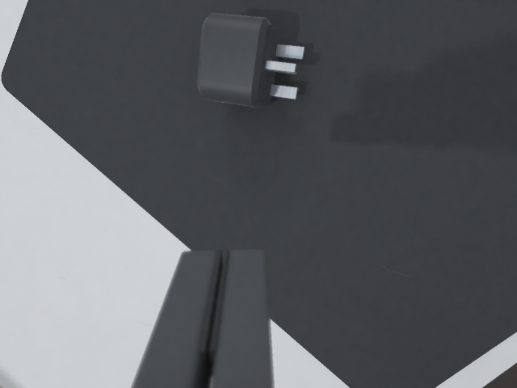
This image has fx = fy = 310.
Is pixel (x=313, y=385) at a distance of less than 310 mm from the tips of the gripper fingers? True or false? True.
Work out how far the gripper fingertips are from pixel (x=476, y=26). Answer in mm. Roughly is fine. 181
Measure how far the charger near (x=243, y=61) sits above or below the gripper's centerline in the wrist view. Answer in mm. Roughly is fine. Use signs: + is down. -58
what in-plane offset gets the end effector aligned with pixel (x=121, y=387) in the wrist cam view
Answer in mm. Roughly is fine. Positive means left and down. 118, 226
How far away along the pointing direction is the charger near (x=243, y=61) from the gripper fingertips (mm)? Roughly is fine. 93
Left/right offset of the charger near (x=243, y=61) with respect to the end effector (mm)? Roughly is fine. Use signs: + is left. -4
